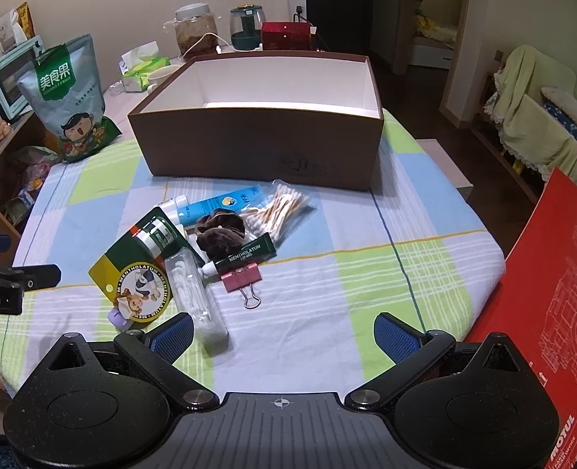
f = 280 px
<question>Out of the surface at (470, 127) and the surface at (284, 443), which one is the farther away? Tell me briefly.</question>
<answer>That would be the surface at (470, 127).</answer>
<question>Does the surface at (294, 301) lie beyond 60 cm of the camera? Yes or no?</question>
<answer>no</answer>
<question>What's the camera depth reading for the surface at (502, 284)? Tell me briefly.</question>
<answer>Roughly 36.7 cm.</answer>
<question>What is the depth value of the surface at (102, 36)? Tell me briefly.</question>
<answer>91.7 cm, roughly.</answer>
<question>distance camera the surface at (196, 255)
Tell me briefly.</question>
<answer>It's roughly 31.5 cm from the lens.</answer>
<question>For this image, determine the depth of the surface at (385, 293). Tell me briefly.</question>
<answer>It's roughly 29.3 cm from the lens.</answer>
